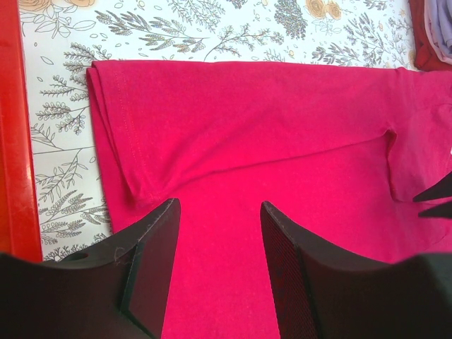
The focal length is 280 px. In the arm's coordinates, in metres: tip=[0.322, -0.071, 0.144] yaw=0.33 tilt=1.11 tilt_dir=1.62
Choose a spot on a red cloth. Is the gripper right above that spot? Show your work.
Red cloth: pixel (337, 145)
Spot straight below the gripper: (152, 208)
Offset right in the picture ~ 0.249 m
Offset up in the picture ~ 0.091 m
Picture right, in the arm's axes = (cos(yaw), sin(yaw)) = (cos(0.33), sin(0.33)) = (0.946, 0.324)
Picture up, in the arm's axes = (-sin(yaw), cos(yaw)) = (-0.324, 0.946)
Move = offset right * picture right + offset up * picture up = 0.249 * (0.946, 0.324) + 0.091 * (-0.324, 0.946) = (0.206, 0.167) m
New position = tip + move = (0.322, -0.071) + (0.206, 0.167) = (0.528, 0.096) m
Length of the move = sqrt(0.206**2 + 0.167**2) = 0.265 m
Lined up (within 0.02 m)? 0.265 >= 0.02, so no
